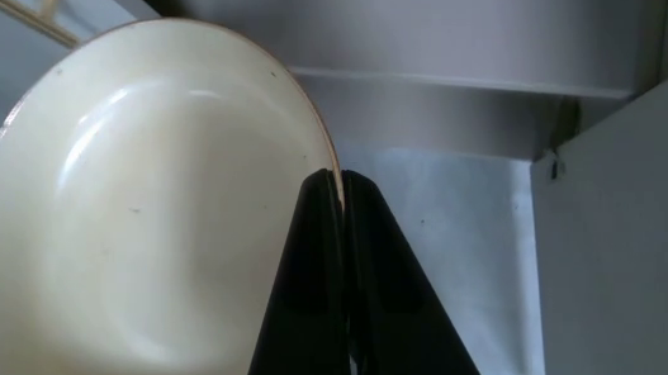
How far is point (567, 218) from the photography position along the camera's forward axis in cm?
51.3

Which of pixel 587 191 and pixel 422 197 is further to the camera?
pixel 422 197

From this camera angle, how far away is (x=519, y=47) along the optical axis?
37.5 centimetres

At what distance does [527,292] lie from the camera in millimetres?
726

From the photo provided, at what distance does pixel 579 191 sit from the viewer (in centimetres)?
47.7

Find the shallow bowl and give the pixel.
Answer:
(145,209)

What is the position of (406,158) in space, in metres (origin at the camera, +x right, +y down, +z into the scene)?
(0.134, -0.054, 0.793)

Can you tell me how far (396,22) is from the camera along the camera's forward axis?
0.40 metres

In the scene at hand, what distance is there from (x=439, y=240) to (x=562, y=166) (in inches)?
11.28

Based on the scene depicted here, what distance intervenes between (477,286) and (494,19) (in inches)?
19.69

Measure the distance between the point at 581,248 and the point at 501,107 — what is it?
0.935 feet

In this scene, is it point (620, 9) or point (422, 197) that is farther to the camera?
point (422, 197)

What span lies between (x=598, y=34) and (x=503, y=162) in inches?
16.33

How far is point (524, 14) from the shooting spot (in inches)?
14.76

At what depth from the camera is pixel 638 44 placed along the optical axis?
0.36m

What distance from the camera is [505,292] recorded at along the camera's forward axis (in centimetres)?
73.3

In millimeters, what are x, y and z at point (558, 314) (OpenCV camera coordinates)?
(291, 166, 548)
